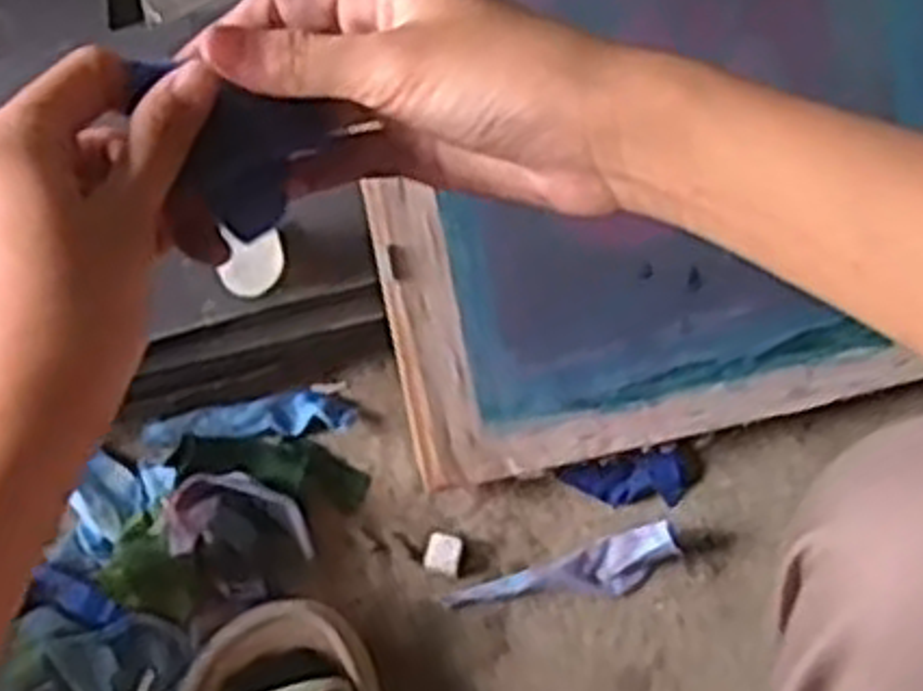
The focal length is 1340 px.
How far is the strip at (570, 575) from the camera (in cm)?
70.1
